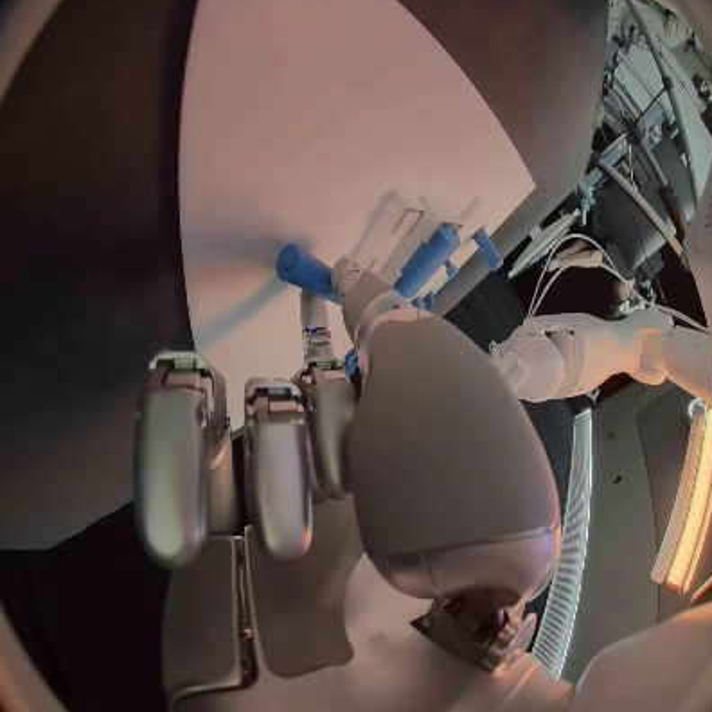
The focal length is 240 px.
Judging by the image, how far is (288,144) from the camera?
76 millimetres

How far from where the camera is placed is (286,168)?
83mm

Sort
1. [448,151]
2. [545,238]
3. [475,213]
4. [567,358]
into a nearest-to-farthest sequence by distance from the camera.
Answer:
[448,151] < [475,213] < [567,358] < [545,238]

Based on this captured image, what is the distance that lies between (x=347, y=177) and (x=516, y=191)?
242 mm

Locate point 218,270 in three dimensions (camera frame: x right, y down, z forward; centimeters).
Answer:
(-6.5, -3.2, 10.2)

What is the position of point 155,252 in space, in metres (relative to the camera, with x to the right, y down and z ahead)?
(-0.080, -0.033, 0.075)

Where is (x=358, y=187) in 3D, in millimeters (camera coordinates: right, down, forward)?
(1, -68, 112)

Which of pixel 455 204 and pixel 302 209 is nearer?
pixel 302 209

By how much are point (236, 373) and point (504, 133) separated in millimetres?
254

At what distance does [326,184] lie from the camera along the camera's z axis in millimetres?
100

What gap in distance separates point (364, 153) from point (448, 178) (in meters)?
0.077

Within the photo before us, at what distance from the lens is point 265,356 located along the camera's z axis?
197mm

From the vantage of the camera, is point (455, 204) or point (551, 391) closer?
point (455, 204)

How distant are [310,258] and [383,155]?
0.055 metres

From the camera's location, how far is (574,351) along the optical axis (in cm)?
27.0

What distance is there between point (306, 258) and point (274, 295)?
0.038 m

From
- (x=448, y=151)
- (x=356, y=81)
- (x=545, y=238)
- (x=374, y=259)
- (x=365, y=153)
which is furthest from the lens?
(x=545, y=238)

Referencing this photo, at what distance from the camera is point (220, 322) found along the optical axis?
131 millimetres

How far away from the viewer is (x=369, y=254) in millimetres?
155

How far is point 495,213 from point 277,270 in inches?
9.96

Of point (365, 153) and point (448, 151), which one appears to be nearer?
point (365, 153)

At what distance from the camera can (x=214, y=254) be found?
0.094 m

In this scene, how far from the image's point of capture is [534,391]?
0.988 ft
